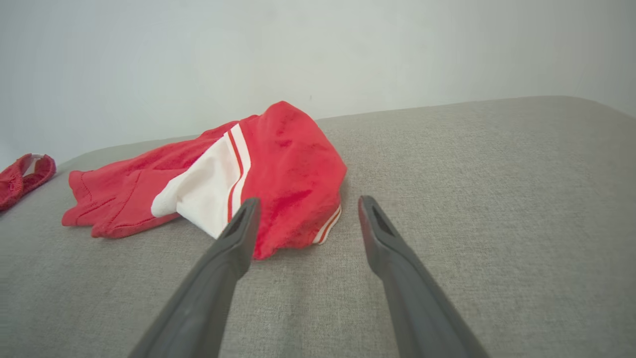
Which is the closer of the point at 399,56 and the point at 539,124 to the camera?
the point at 539,124

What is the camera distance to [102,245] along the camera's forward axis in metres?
0.231

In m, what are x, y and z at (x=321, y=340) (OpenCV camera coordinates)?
(0.000, 0.085, 0.143)

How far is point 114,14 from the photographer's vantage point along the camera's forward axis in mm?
517

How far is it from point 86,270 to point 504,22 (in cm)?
74.1

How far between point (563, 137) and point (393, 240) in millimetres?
313

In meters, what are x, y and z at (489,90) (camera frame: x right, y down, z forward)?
(0.370, -0.236, 0.523)

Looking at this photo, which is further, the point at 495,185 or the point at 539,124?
the point at 539,124

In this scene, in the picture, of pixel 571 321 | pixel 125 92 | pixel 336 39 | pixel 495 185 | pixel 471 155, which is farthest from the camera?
pixel 125 92

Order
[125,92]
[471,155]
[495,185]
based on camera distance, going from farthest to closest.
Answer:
1. [125,92]
2. [471,155]
3. [495,185]

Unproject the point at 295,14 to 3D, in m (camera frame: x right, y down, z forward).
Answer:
(-0.051, -0.376, 0.487)

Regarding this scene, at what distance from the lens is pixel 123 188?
267 mm

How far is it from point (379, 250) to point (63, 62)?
0.941 metres

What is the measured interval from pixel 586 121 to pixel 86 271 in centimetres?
57.6

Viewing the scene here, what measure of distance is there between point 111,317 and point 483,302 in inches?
10.25

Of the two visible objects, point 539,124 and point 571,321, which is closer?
point 571,321

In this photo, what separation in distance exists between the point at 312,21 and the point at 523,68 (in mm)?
452

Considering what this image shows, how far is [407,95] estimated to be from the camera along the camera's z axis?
550 millimetres

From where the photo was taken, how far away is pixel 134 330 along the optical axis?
0.165 metres

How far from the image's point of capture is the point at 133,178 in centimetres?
27.5

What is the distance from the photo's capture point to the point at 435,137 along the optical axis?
29.0 centimetres

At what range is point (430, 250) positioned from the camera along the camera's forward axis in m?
0.173

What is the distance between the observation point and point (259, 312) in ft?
0.527
